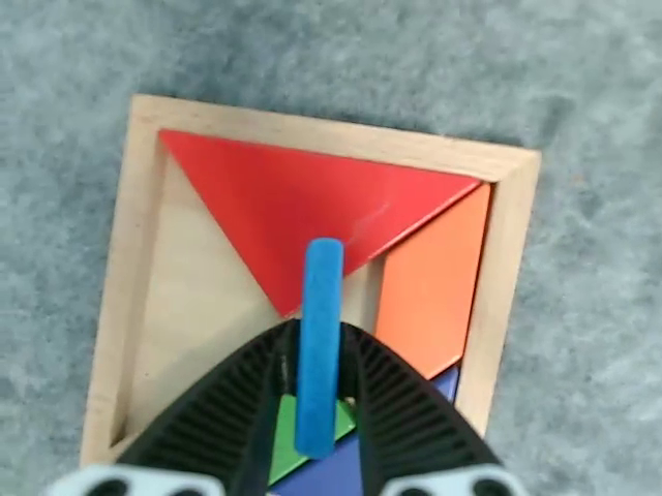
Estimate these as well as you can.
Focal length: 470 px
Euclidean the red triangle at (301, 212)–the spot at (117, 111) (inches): 2.9
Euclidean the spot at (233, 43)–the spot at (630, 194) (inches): 5.0
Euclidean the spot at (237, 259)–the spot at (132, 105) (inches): 2.2
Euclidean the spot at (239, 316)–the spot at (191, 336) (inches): 0.7
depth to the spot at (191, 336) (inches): 5.9
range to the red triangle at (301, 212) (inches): 5.3
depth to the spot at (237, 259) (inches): 5.8
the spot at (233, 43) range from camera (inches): 5.8
